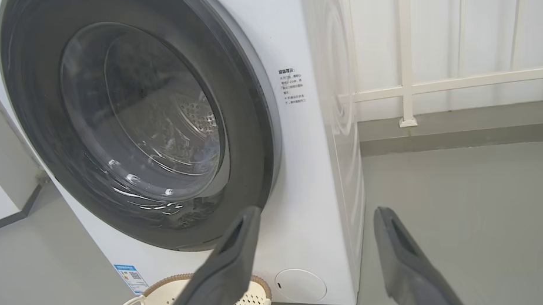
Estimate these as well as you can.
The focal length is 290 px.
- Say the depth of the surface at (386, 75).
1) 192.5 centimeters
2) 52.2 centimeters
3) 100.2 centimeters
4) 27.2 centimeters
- 3
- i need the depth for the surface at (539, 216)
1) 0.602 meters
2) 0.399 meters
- 1
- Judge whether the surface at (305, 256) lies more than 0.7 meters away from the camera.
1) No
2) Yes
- 1
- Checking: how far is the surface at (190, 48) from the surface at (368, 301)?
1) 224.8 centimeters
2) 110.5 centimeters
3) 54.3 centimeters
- 3
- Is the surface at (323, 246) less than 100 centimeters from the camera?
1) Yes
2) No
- 1
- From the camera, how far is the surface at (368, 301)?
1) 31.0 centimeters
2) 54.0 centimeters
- 2
